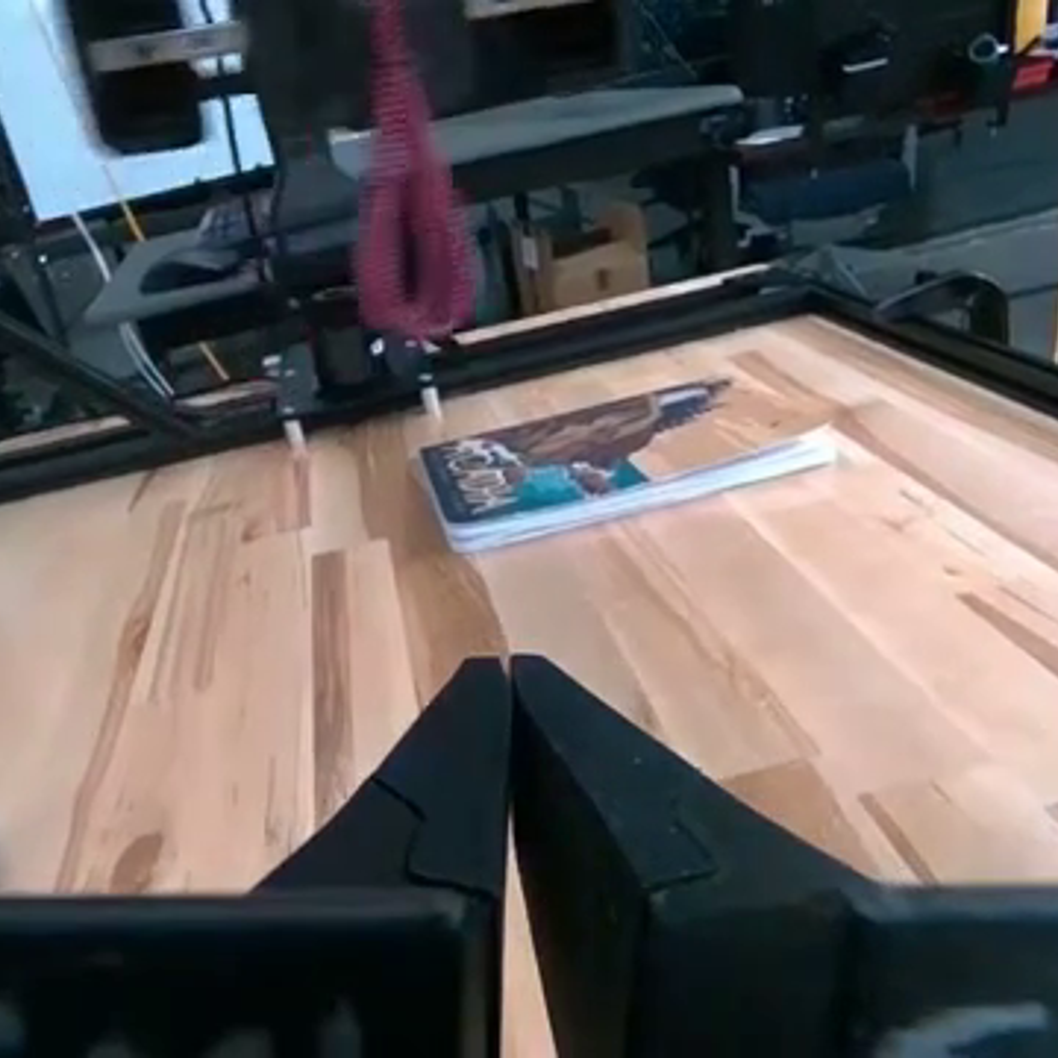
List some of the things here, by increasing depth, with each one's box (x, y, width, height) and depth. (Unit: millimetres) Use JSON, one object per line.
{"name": "magazine", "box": [420, 379, 415, 174], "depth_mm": 545}
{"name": "cardboard box", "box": [511, 203, 138, 111], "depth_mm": 3172}

